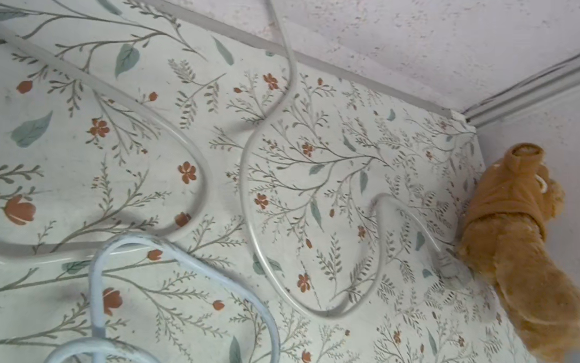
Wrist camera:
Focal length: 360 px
The surface at (x=150, y=300) and the brown teddy @ (x=515, y=248): which is further from the camera?
Answer:
brown teddy @ (x=515, y=248)
I need to know which of the surface at (x=544, y=176) and the surface at (x=452, y=105) is farther from the camera.
Answer:
surface at (x=452, y=105)
depth from camera for the surface at (x=159, y=166)
[millimetres] No need to be exact. Digits only.
Answer:
267
How much farther away does the surface at (x=329, y=286) sit than the surface at (x=258, y=339)? [millimetres] No need to be exact. Digits only.
Answer:
64
The surface at (x=433, y=198) is how far from the camera? [millimetres] No need to be exact. Digits only.
Answer:
504
In three-dimensional space, how far apart are the brown teddy @ (x=515, y=248) and the surface at (x=544, y=176)? [millimetres] No need to be exact. Digits only.
Answer:
162
